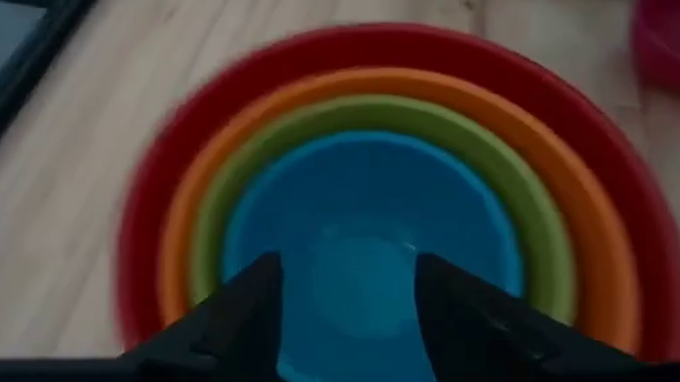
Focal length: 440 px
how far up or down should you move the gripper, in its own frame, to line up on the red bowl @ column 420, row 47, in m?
up by 0.052 meters

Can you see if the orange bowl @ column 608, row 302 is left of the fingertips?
no

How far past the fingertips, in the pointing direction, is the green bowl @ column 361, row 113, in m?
around 0.169 meters

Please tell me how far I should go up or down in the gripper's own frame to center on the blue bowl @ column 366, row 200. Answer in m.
down by 0.040 meters

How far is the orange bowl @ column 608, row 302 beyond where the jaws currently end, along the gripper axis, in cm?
around 7.2 centimeters

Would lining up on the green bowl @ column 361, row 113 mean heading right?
yes

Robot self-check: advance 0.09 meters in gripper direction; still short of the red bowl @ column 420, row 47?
yes

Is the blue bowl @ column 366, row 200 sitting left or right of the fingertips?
right

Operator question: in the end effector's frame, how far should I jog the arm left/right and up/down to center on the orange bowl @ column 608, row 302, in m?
right by 0.121 meters and down by 0.055 meters

